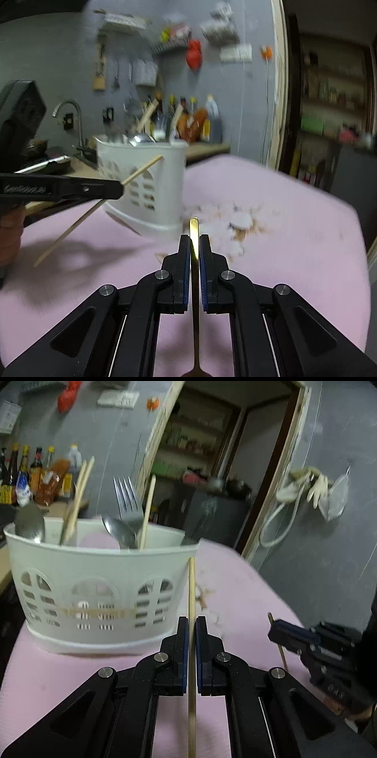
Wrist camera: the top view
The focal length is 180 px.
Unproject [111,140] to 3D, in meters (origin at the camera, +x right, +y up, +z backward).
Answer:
(-0.139, 0.087, -0.294)

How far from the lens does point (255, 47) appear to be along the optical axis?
607 mm

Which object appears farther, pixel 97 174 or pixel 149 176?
pixel 97 174

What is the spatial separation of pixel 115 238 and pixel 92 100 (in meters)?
0.849

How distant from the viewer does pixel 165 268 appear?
3.37 inches

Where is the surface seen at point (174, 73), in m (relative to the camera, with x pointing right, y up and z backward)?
(-0.089, 0.723, -0.959)

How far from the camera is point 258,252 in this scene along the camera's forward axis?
8.52 inches

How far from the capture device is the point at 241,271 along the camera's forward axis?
18.8cm

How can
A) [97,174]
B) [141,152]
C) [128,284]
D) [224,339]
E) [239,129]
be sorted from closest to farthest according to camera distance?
[224,339] < [128,284] < [141,152] < [97,174] < [239,129]

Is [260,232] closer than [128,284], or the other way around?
[128,284]

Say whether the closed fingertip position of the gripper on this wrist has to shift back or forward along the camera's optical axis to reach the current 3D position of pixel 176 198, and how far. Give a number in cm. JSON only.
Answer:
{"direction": "forward", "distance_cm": 9.7}

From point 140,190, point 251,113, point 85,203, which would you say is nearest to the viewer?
point 140,190

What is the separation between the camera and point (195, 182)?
41.7 centimetres

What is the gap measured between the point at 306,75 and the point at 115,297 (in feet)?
7.222

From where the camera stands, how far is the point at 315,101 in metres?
1.402

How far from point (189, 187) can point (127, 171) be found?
0.193m

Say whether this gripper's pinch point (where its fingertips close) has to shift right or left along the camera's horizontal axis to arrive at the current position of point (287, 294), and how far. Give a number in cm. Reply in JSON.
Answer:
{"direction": "right", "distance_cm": 3.9}

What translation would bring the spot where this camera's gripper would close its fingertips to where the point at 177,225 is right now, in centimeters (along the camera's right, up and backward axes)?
(-1.9, -1.0, -11.2)

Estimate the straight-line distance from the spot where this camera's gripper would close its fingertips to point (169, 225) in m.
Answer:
0.110

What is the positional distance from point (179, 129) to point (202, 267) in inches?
37.97

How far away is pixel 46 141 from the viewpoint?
0.507m

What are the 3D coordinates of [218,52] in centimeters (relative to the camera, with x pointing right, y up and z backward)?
(15.7, 72.2, -73.0)

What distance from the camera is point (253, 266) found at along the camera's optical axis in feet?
0.639

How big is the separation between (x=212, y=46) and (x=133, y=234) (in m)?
0.998

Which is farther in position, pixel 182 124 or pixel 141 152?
pixel 182 124

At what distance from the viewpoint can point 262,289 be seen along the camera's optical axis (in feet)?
0.220

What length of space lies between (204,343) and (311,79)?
2192 mm
